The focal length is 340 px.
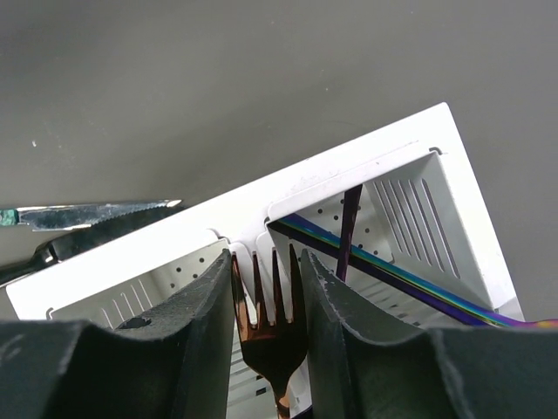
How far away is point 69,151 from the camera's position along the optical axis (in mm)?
253

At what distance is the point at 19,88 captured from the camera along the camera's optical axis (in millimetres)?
250

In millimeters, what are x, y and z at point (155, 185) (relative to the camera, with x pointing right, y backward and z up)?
(-93, -258, 20)

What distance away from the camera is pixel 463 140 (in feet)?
0.878

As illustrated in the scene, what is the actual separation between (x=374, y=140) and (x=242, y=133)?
5.74 inches

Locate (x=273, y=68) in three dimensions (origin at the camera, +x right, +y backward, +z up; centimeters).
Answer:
(-0.4, -25.8, 10.9)

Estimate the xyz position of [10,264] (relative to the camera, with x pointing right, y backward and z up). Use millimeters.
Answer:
(-202, -253, -39)

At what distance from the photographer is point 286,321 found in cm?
11.7

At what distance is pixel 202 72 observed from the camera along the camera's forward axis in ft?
0.839

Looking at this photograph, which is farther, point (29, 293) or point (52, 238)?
point (52, 238)

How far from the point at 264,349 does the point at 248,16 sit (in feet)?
0.789

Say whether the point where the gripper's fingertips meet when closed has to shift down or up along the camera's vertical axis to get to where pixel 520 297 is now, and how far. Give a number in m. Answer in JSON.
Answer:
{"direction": "down", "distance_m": 0.049}

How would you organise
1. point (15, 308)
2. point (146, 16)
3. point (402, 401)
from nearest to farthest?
point (402, 401) < point (15, 308) < point (146, 16)

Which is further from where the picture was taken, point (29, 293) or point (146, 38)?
point (146, 38)

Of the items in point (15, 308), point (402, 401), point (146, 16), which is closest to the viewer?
point (402, 401)

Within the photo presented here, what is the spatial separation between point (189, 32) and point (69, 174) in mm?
139

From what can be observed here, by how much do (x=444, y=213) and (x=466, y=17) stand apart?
20.5 centimetres

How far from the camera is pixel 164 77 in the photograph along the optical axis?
25.5 centimetres

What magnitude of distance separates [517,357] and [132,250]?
0.126 metres

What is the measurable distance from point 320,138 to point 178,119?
4.27 inches

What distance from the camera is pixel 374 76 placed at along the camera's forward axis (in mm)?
262

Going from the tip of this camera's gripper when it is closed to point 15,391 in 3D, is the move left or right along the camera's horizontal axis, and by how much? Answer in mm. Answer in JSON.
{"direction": "left", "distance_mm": 19}

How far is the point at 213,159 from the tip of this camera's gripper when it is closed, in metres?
0.134

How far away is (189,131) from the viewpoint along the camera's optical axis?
0.257 meters

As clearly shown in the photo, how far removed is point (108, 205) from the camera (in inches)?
10.05

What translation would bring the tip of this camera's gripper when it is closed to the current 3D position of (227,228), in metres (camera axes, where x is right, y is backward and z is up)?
(-0.016, 0.018, 0.014)

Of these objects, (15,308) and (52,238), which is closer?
(15,308)
